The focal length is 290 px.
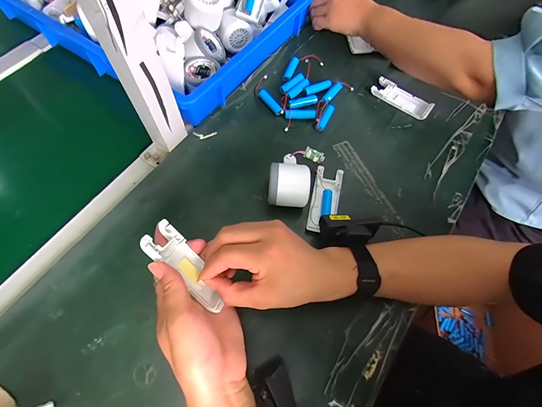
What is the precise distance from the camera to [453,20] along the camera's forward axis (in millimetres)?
660

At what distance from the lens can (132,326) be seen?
1.156 feet

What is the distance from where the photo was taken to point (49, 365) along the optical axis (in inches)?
13.09

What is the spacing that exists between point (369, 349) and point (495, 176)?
1.578 ft

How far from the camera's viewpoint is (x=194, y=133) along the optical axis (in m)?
0.462

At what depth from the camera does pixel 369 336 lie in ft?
1.172

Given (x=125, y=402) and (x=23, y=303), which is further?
(x=23, y=303)

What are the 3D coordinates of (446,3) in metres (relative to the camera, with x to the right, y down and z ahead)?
(0.389, -0.442, 0.649)

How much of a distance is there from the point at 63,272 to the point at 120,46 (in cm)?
27.8

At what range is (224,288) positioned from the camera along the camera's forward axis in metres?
0.285

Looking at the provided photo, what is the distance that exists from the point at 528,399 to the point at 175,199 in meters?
0.469

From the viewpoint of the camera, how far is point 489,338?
106.0cm

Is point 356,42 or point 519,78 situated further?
point 356,42

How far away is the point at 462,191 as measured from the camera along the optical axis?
443mm

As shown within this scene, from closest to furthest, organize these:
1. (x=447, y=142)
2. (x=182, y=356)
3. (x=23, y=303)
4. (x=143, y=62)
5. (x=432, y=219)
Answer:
(x=182, y=356)
(x=143, y=62)
(x=23, y=303)
(x=432, y=219)
(x=447, y=142)

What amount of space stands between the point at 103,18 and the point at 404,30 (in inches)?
16.56

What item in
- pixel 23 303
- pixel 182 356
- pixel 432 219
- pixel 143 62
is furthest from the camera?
pixel 432 219

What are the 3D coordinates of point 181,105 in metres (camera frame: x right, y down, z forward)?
(-0.122, -0.134, 0.401)

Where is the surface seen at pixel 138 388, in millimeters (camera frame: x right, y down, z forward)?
(-147, 205, 327)

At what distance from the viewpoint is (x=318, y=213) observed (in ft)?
1.382

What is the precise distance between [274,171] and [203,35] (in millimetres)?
265

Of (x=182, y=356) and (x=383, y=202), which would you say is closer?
(x=182, y=356)

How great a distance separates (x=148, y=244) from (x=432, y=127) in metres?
0.486
